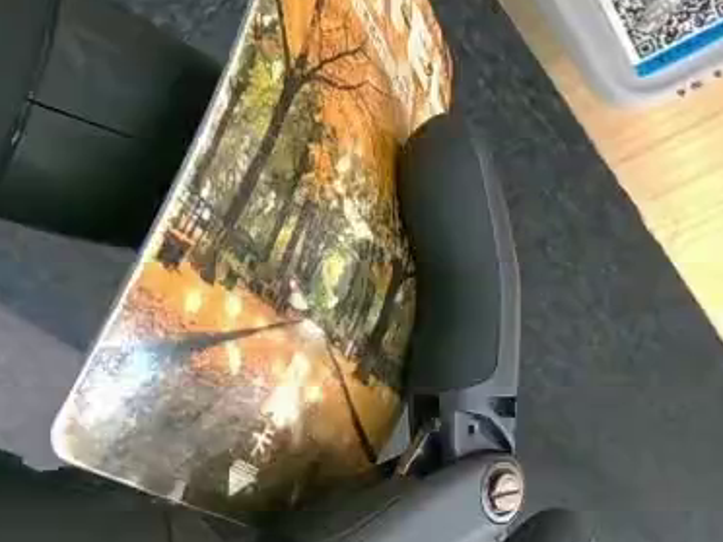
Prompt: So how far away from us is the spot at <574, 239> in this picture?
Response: 124.2 centimeters.

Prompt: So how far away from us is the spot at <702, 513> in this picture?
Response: 180.0 centimeters.

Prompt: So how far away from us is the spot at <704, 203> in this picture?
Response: 22.4 centimeters.

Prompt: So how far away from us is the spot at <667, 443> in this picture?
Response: 160.9 centimeters.

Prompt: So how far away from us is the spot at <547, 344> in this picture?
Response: 141.0 centimeters.

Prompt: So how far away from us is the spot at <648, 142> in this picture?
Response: 21.1 centimeters.

